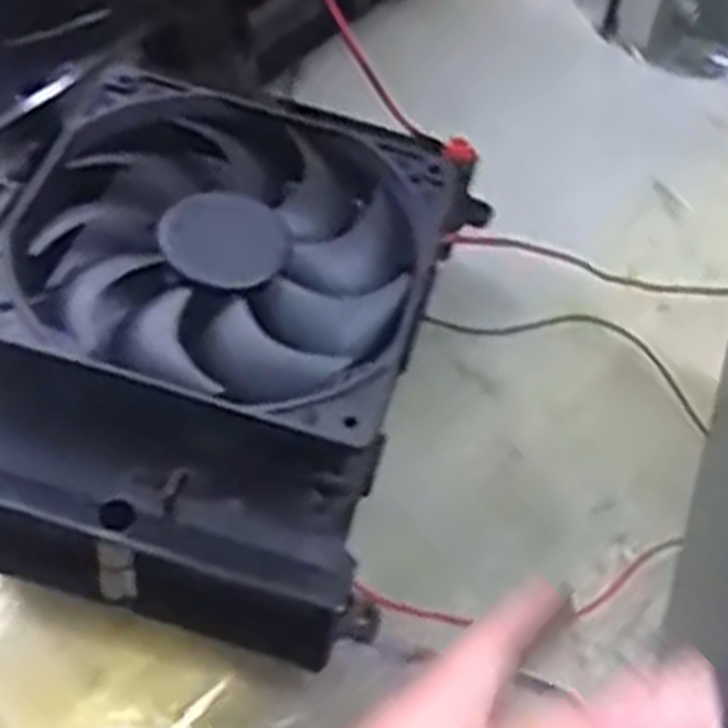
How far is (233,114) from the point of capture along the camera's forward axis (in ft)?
1.294

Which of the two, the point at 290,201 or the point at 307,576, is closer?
the point at 307,576

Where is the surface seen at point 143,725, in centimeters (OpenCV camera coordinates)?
(-6.5, 10.6, 35.8)

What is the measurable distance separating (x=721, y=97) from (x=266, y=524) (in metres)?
0.312

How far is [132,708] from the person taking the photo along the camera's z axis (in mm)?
360

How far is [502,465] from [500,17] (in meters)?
0.256

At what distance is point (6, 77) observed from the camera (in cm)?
43.0

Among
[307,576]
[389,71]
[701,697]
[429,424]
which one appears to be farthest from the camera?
[389,71]

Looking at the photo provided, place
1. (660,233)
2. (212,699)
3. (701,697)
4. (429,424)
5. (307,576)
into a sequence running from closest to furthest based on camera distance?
(701,697)
(307,576)
(212,699)
(429,424)
(660,233)

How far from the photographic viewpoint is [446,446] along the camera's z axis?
42.6cm

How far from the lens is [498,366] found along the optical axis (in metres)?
0.446

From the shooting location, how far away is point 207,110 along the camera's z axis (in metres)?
0.393

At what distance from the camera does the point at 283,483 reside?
0.338 meters

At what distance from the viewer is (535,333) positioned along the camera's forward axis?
448 millimetres

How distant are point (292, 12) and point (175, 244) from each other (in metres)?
0.187

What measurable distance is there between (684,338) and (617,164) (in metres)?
0.113

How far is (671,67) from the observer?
0.543 m

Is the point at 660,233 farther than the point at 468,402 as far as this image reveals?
Yes

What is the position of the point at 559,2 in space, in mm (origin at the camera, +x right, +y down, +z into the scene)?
(92, -169, 568)

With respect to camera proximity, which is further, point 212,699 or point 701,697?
point 212,699

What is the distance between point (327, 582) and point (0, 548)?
0.311 feet

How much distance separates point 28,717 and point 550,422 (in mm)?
199

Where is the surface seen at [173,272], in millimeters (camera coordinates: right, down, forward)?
(-56, -27, 354)
